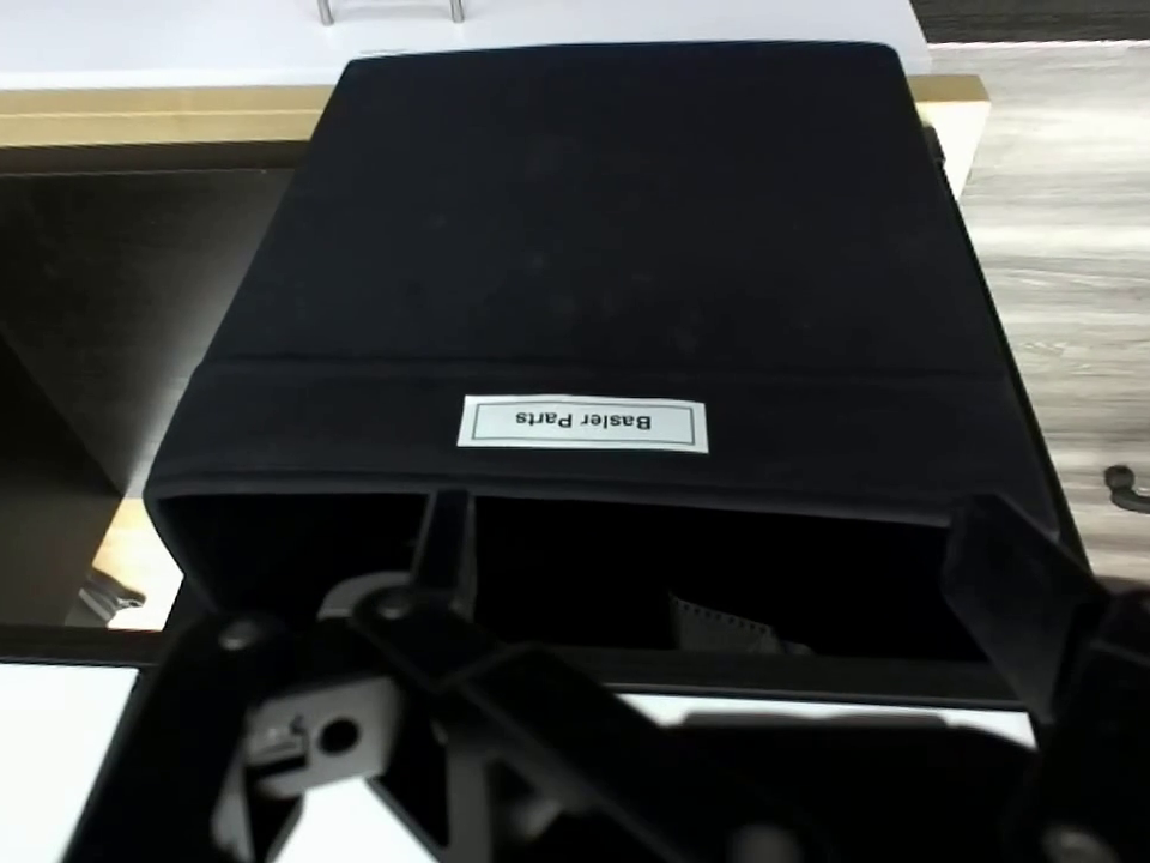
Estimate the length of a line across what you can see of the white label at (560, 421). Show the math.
Actual span: about 8.9 cm
Edges: (462, 419), (706, 426)
Span in pixels = sqrt((706 - 462)^2 + (426 - 419)^2) = 244 px
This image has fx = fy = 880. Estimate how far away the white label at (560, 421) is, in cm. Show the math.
Distance = focal length * actual span / span in pixels = 880 * 8.9 / 244 = 32.1 cm
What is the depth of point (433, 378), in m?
0.336
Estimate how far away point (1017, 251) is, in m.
1.717
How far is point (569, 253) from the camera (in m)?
0.388
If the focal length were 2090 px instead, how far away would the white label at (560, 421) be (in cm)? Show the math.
Distance = focal length * actual span / span in pixels = 2090 * 8.9 / 244 = 76.2 cm
